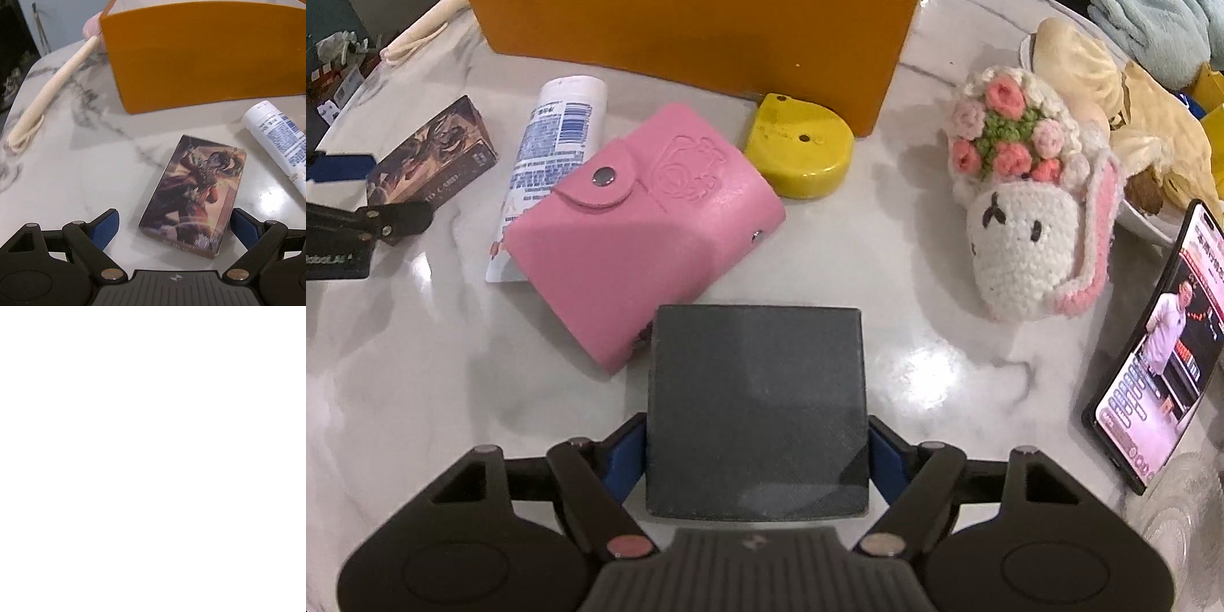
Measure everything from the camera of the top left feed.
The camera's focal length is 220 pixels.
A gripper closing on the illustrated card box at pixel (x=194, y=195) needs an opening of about 5.5 cm.
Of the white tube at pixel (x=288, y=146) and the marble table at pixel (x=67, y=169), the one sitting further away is the marble table.
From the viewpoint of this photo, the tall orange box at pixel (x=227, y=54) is 18.4 cm away.
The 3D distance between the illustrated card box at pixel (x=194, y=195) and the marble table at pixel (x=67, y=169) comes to 13.6 cm.
